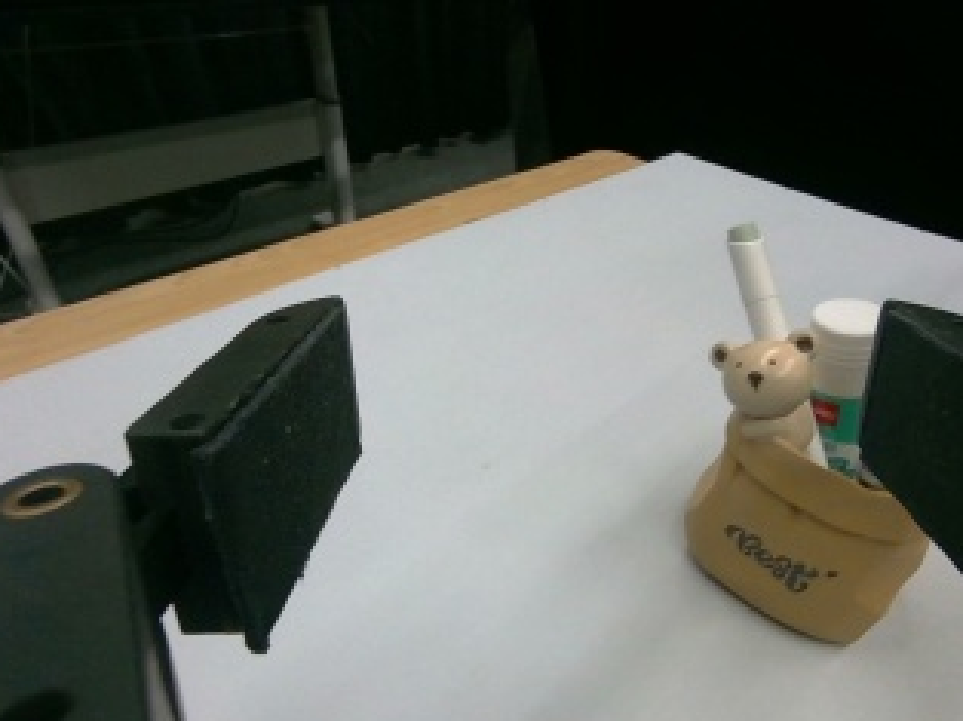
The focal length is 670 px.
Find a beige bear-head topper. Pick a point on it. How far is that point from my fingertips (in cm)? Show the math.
Where the fingertips would meet: at (620, 380), depth ≈ 11.2 cm
Beige bear-head topper: at (762, 366), depth ≈ 20.7 cm
Forward = object depth - fingertip depth = 20.7 - 11.2 = 9.5 cm
Right of the fingertips ≈ 5.3 cm
Down from the fingertips ≈ -0.3 cm
Straight-line distance = √(forward² + right² + down²) = √(9.5² + 5.3² + (-0.3)²) = 10.9 cm
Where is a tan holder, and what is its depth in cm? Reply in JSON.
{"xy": [808, 541], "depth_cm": 21.6}
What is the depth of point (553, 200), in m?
0.570
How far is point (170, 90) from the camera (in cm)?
182.0
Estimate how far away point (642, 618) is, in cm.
24.5
